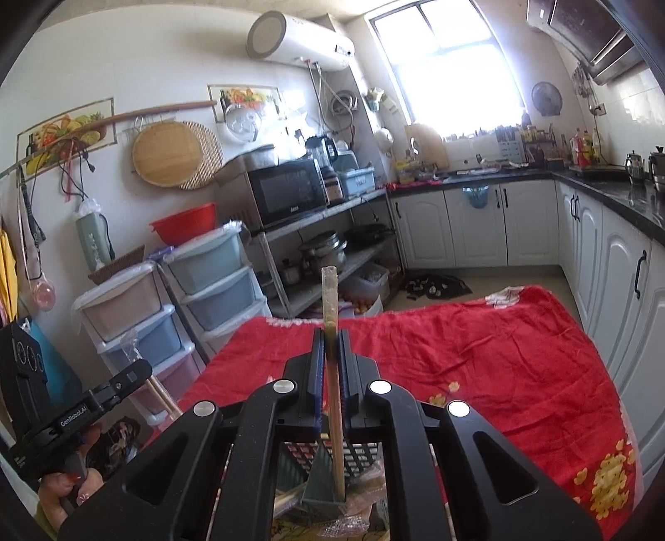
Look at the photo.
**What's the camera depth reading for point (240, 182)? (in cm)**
100.4

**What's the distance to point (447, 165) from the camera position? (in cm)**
190.5

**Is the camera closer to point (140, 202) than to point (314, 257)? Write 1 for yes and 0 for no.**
1

